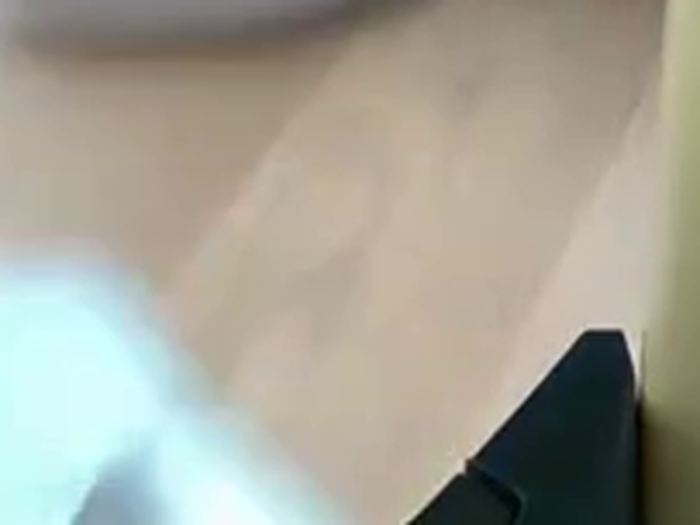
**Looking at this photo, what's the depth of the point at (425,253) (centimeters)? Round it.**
Depth: 32 cm.

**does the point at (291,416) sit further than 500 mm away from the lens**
no

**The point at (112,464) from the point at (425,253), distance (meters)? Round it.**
roughly 0.10 m

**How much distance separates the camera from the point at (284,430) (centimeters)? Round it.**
About 30 cm from the camera.

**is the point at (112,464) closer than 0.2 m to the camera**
no

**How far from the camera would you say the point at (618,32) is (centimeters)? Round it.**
Maybe 36 cm.

